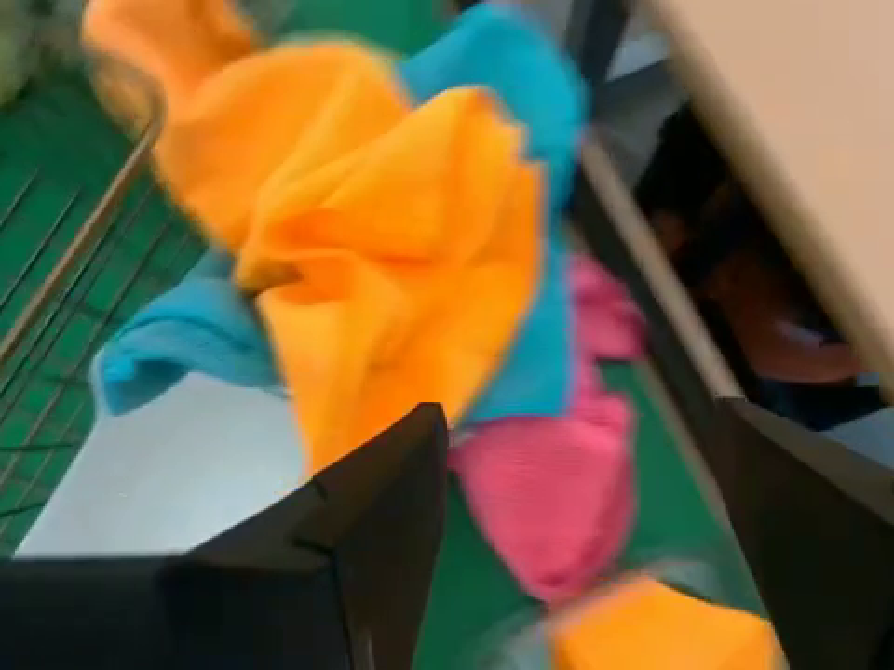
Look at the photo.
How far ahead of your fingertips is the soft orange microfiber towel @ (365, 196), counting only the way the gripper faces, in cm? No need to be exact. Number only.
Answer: 15
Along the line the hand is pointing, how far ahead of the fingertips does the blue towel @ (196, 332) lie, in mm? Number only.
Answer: 103
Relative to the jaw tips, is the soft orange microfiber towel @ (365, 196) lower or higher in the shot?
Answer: higher
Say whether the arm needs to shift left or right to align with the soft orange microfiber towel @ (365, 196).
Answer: left
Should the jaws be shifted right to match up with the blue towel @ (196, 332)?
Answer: no
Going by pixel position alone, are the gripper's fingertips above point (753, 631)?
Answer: yes
